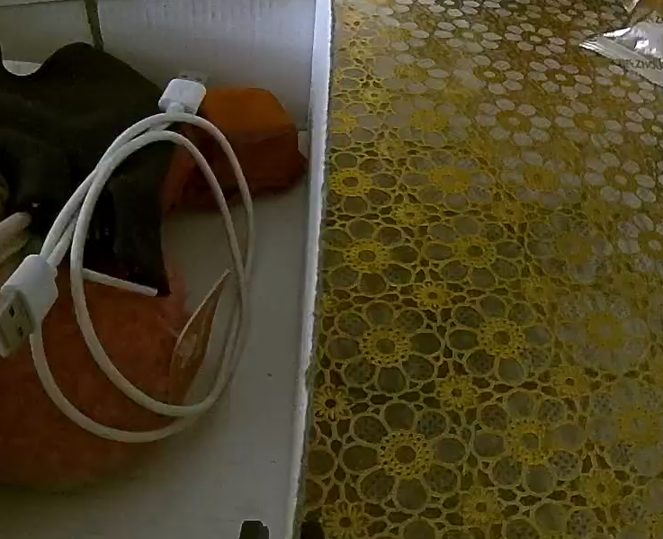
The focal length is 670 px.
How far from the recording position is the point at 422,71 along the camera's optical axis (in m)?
0.381

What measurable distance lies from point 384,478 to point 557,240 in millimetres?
144

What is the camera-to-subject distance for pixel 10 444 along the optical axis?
18.7 centimetres

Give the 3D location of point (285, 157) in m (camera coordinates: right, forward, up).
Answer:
(-0.020, 0.301, 0.051)

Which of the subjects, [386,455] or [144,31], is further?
[144,31]

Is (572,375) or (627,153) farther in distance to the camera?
(627,153)

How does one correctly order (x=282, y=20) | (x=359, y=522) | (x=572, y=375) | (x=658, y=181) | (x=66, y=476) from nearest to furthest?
(x=66, y=476)
(x=359, y=522)
(x=572, y=375)
(x=282, y=20)
(x=658, y=181)

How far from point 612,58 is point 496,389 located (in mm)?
278

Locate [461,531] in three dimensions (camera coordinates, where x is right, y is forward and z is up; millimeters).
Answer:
(46, 215, -88)

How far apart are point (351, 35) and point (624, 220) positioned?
0.651 ft

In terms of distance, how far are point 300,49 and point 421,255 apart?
110 mm

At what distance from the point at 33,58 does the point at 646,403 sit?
12.62 inches

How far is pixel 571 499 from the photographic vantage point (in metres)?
0.223

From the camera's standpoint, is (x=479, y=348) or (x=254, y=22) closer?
(x=479, y=348)

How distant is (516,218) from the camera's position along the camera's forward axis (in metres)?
0.309

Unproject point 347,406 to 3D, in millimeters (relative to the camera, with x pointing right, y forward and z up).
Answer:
(6, 243, -50)

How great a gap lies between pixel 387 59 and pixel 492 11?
0.109m

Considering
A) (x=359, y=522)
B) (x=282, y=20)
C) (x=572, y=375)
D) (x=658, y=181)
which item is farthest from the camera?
(x=658, y=181)

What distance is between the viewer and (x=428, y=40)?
1.326 ft

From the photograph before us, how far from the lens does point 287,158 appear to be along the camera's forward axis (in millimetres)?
302

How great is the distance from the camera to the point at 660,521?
0.717ft

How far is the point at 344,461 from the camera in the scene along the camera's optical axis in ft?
0.750

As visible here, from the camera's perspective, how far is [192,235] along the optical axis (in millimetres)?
289
